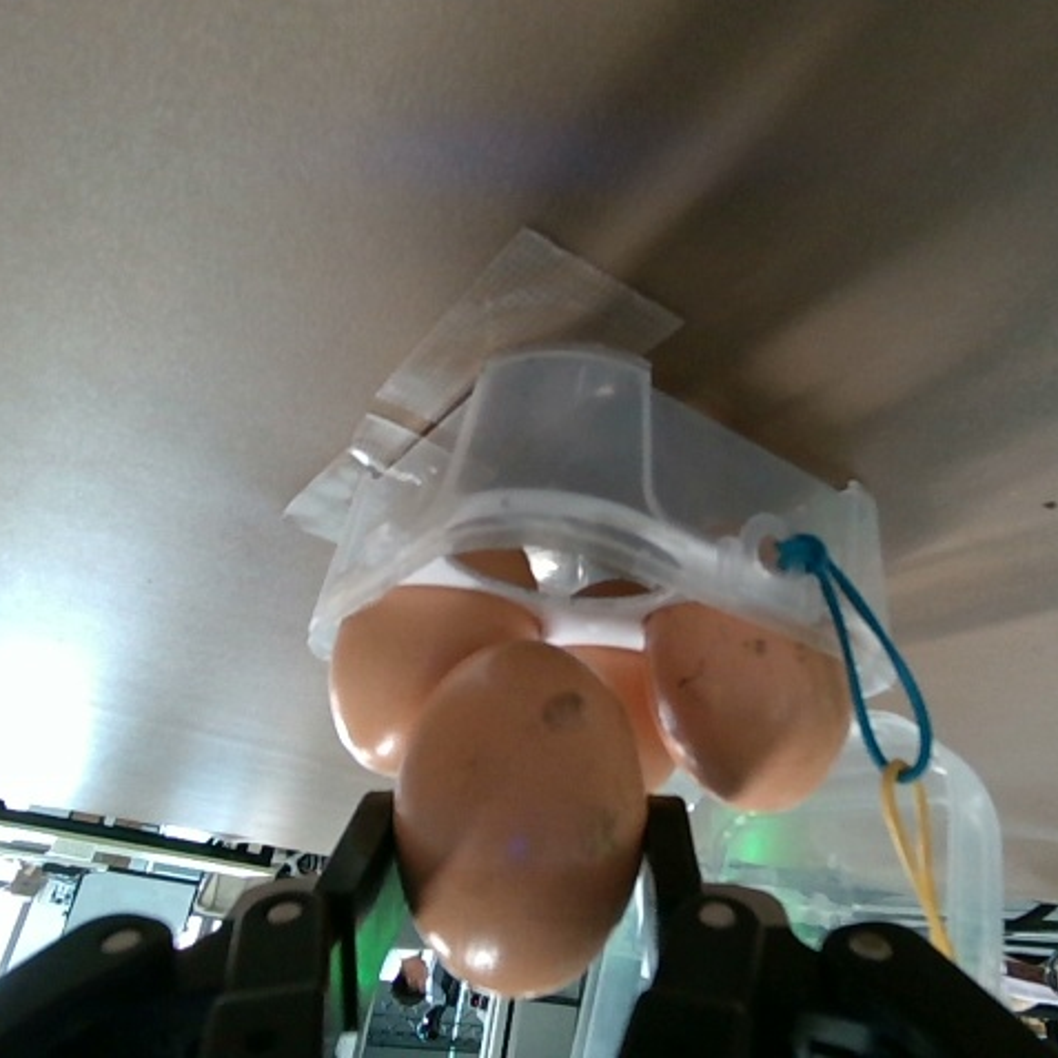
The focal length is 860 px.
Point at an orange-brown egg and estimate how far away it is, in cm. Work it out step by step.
Pixel: (404, 642)
Endpoints: (337, 729), (477, 593)
Apparent span = √((477 − 337)² + (729 − 593)²) = 195 px
Actual span ≈ 3.9 cm
Distance = focal length × actual span ÷ apparent span = 860 × 3.9 ÷ 195 = 17.2 cm
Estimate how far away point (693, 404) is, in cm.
15.8
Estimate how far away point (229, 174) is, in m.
0.124
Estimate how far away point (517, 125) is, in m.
0.110
